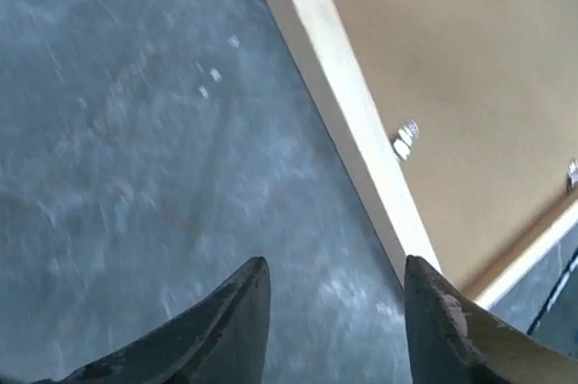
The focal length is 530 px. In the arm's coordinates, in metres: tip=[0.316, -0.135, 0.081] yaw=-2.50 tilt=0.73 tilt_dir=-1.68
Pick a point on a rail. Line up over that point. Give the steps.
Rail: pixel (341, 90)
Where the gripper would land: (238, 190)
Gap right in the image ≈ 0.037 m
Gap up in the image ≈ 0.038 m
Image right, in the arm's axes = (cos(yaw), sin(yaw)) = (cos(-2.50), sin(-2.50)) = (-0.801, -0.598)
Image up, in the arm's axes = (-sin(yaw), cos(yaw)) = (0.598, -0.801)
Move = gap right × image right + gap up × image up = 0.037 × (-0.801, -0.598) + 0.038 × (0.598, -0.801) = (-0.007, -0.053) m
New position = tip + move = (0.316, -0.135) + (-0.007, -0.053) = (0.309, -0.188) m
Distance to move = √((-0.007)² + (-0.053)²) = 0.053 m
Lined up before the move (within 0.02 m)? 0.053 ≥ 0.02, so no
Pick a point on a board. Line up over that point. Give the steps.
Board: pixel (523, 54)
Where the gripper would land: (238, 190)
Gap right in the image ≈ 0.157 m
Gap up in the image ≈ 0.044 m
Image right, in the arm's axes = (cos(yaw), sin(yaw)) = (cos(-2.50), sin(-2.50)) = (-0.801, -0.598)
Image up, in the arm's axes = (-sin(yaw), cos(yaw)) = (0.598, -0.801)
Move = gap right × image right + gap up × image up = 0.157 × (-0.801, -0.598) + 0.044 × (0.598, -0.801) = (-0.099, -0.129) m
New position = tip + move = (0.316, -0.135) + (-0.099, -0.129) = (0.217, -0.264) m
Distance to move = √((-0.099)² + (-0.129)²) = 0.163 m
Lined up before the move (within 0.02 m)? 0.163 ≥ 0.02, so no
